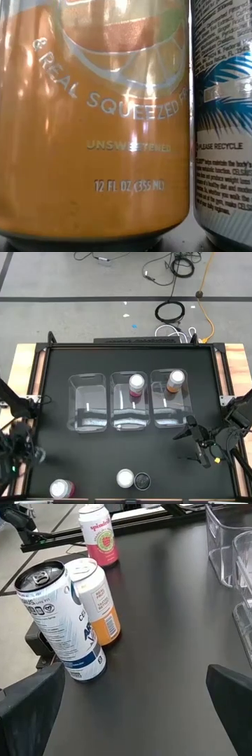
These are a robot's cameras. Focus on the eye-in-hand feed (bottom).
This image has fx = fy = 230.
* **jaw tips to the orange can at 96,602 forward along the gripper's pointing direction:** 20.1 cm
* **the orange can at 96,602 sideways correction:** 3.5 cm left
